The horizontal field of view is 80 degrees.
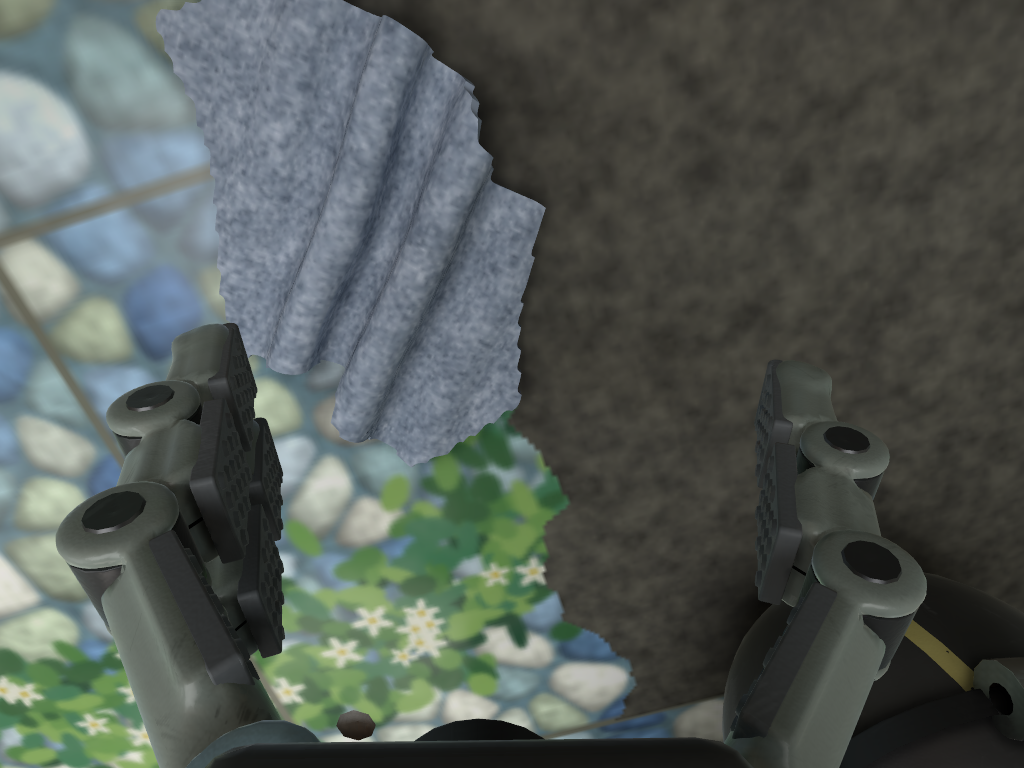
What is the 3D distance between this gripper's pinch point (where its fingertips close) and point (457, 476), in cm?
19.7

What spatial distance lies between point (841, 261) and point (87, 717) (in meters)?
0.525

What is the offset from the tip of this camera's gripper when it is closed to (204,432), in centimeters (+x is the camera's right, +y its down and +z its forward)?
(-5.0, 0.5, -4.5)

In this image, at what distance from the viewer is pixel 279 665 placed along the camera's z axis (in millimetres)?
383

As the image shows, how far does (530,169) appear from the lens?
273 millimetres

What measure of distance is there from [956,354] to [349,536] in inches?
13.52

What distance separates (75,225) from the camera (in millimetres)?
274

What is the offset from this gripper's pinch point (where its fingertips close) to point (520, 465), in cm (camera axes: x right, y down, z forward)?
(0.5, 4.1, 18.7)

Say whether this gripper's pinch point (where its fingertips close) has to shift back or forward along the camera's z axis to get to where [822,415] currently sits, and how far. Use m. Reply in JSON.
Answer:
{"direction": "back", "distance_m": 0.025}

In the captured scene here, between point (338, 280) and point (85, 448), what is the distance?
0.572 ft

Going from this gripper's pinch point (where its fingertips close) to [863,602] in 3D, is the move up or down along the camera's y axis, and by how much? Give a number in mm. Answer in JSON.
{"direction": "down", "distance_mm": 27}

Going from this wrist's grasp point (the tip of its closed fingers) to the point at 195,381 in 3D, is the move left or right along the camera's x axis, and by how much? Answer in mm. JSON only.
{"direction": "left", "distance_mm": 59}

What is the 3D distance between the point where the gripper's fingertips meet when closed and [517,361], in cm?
15.8

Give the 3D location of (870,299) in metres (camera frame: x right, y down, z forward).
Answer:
(0.180, -0.042, 0.304)

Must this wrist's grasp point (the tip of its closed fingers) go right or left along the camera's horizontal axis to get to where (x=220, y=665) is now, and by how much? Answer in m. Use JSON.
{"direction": "left", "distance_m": 0.031}

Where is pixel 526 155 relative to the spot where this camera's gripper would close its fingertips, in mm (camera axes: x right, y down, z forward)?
(7, -105, 125)

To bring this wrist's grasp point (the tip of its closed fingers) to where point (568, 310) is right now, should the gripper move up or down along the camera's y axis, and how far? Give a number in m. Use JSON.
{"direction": "up", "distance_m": 0.040}

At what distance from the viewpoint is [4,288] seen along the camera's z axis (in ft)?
0.930

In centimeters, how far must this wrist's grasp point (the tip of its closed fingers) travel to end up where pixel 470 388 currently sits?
16.2

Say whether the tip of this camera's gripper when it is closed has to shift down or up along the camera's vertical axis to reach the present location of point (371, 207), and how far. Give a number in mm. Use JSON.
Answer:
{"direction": "up", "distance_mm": 79}
